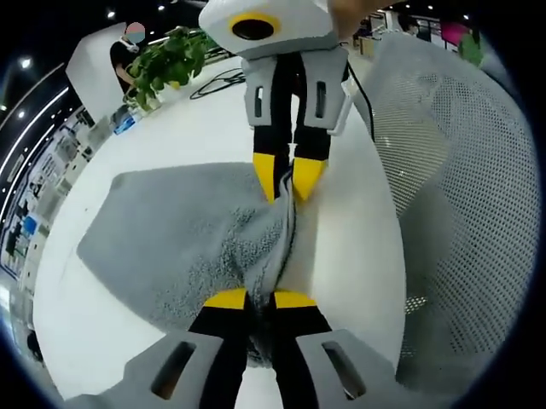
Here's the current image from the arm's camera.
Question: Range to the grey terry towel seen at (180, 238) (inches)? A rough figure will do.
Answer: I'd say 6 in.

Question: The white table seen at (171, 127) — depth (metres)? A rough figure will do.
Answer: The camera is 0.37 m from the white table seen at (171, 127).

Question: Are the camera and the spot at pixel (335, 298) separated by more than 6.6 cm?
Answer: yes

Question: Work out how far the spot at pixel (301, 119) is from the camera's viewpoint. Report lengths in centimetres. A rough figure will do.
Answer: 12 cm from the camera.

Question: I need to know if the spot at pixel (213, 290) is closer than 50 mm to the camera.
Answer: no

